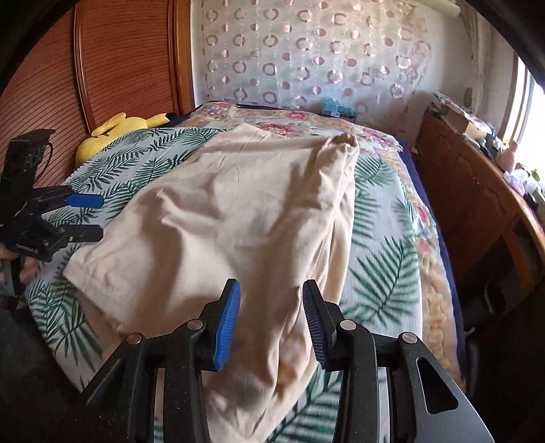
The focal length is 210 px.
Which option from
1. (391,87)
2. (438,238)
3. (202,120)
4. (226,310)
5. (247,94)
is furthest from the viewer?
(247,94)

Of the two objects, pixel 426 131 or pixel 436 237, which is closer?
pixel 436 237

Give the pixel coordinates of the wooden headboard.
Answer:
[119, 61]

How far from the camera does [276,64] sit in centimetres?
154.4

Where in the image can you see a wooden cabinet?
(477, 190)

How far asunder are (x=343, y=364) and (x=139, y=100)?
4.493 ft

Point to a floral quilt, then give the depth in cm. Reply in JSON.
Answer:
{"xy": [306, 119], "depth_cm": 125.6}

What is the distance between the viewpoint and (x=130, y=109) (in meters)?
0.821

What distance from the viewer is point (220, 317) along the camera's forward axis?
0.083m

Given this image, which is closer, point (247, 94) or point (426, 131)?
point (426, 131)

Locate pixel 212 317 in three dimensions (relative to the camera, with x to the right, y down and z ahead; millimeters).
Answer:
(-26, 36, 83)

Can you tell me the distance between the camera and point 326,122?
1.246m

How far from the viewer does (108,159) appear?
316mm

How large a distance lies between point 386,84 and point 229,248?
2109 mm

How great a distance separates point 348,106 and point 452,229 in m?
1.423

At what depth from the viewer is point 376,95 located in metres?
1.487

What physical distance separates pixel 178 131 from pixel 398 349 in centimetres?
47.3

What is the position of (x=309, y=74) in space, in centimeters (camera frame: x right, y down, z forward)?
(34.7, -148.1, 155.7)

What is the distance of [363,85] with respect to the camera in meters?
1.475

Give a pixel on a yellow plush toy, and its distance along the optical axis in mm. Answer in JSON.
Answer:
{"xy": [115, 133], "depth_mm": 681}

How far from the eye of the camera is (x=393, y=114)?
1.549 meters
